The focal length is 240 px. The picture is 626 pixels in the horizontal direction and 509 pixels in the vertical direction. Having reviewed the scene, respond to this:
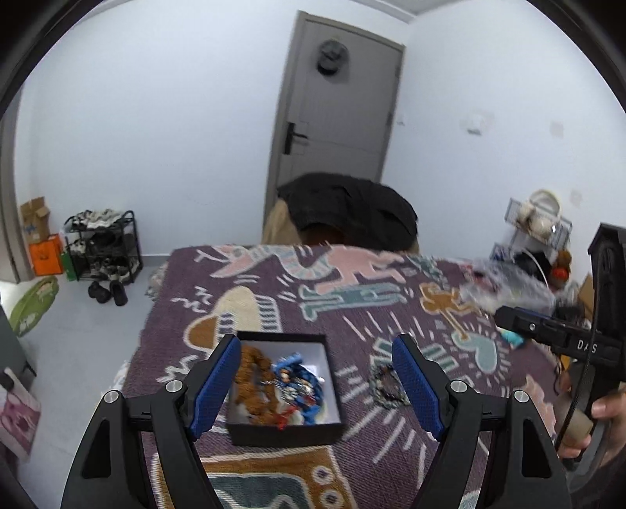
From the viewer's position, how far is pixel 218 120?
125.8cm

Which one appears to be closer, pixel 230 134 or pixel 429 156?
pixel 429 156

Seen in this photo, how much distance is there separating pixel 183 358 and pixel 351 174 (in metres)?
1.75

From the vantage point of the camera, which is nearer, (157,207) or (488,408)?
(488,408)

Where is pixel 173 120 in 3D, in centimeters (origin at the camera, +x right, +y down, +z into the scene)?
(-93.8, -99.9, 115.0)

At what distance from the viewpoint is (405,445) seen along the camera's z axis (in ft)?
0.67

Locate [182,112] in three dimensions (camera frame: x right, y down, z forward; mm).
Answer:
(-874, -1048, 1143)

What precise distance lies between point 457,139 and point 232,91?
1.41 m

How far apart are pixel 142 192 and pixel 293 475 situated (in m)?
1.83

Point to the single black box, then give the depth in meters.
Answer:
(287, 391), 0.226 meters

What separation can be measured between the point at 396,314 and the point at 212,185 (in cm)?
152.3

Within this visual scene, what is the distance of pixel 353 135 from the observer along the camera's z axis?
1550 mm

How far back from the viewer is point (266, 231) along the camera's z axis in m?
0.77

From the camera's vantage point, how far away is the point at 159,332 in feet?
0.90

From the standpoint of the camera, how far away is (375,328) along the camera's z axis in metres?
0.38

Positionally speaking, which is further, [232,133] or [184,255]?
[232,133]

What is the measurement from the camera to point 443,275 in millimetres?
591

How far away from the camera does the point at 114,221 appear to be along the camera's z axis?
3.892 ft
